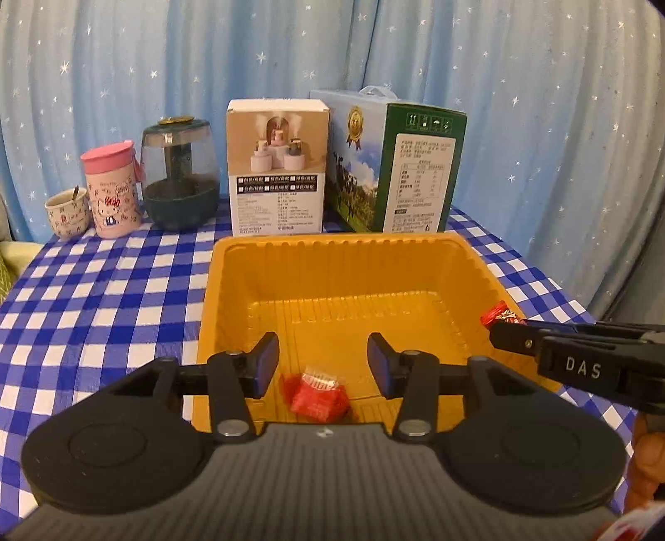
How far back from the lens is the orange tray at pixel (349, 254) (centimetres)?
31.3
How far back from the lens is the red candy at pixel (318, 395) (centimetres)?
21.4
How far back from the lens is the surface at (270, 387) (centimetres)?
24.0
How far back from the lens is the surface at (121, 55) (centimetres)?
49.2
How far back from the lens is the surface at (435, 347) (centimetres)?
28.7
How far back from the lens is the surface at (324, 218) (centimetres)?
49.5
